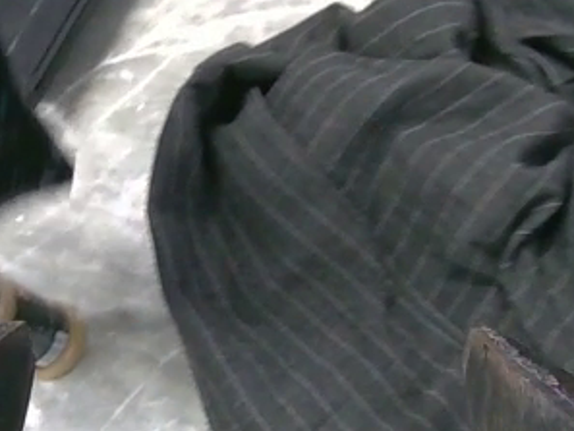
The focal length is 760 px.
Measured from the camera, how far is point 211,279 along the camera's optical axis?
0.34m

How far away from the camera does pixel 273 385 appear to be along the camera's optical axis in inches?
11.98

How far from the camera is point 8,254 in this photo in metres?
0.40

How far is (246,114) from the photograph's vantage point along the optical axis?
345 mm

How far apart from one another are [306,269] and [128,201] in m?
0.12

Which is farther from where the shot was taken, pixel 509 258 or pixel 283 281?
pixel 283 281

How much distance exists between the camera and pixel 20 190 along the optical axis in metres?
0.25

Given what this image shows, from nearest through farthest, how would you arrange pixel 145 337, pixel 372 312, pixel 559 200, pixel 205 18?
pixel 559 200
pixel 372 312
pixel 145 337
pixel 205 18

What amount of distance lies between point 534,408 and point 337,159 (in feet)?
0.73

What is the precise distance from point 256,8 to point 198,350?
0.21 metres

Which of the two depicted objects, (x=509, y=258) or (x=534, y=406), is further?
(x=509, y=258)

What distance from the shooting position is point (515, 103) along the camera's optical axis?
0.32 m

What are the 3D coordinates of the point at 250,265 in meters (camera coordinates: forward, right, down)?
(0.334, -0.016, 0.022)

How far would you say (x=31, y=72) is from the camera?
40.2cm

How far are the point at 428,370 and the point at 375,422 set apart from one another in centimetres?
3.1

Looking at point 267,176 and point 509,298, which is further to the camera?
point 267,176

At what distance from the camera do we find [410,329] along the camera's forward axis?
315mm

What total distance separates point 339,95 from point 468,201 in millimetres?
71

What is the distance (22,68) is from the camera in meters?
0.40

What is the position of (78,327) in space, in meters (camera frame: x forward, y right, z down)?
(0.372, -0.103, 0.056)

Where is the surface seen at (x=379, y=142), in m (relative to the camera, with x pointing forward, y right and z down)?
(0.325, 0.039, -0.031)

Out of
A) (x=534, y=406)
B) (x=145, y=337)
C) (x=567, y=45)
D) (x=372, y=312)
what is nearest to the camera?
(x=534, y=406)

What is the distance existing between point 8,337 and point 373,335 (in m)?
0.20
